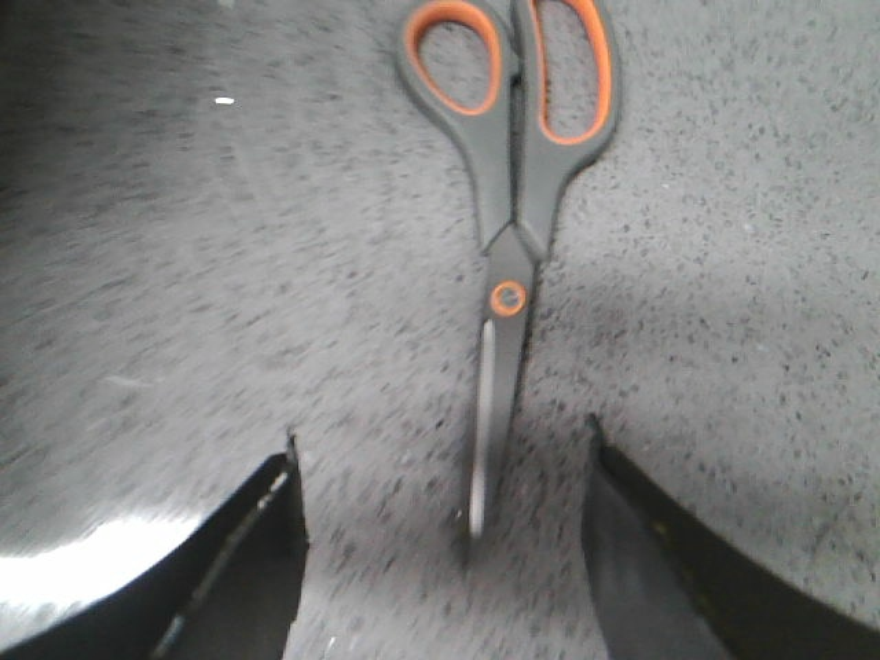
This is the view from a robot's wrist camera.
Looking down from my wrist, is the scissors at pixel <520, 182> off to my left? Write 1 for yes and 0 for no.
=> 0
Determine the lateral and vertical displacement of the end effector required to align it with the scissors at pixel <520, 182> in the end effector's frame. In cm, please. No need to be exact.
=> Right: 3 cm, then up: 3 cm.
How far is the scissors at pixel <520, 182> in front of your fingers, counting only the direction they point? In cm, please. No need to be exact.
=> 13 cm.
